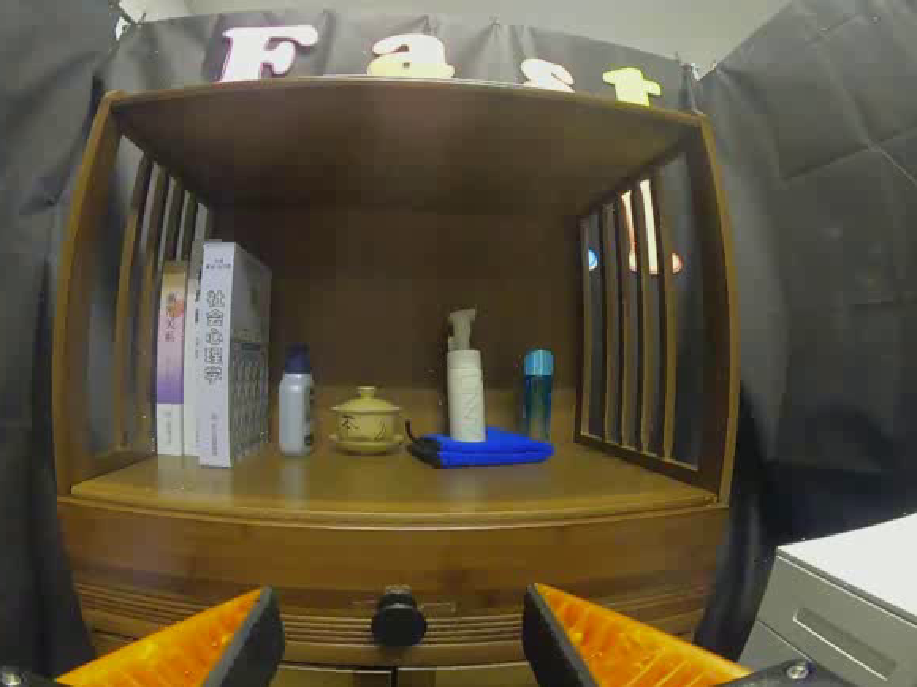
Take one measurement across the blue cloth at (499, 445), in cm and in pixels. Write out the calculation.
True size ≈ 14.8 cm
Opposite edges: (412, 451), (548, 443)
Apparent size = sqrt((548 - 412)^2 + (451 - 443)^2) = 136 px
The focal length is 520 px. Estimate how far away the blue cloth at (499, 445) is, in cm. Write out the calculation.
Depth = focal length * true size / apparent size = 520 * 14.8 / 136 = 56.6 cm
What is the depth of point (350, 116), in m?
0.42
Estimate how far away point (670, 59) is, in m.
1.27
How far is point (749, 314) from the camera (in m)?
1.06
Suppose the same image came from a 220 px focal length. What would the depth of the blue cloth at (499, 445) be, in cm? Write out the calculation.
Depth = focal length * true size / apparent size = 220 * 14.8 / 136 = 23.9 cm
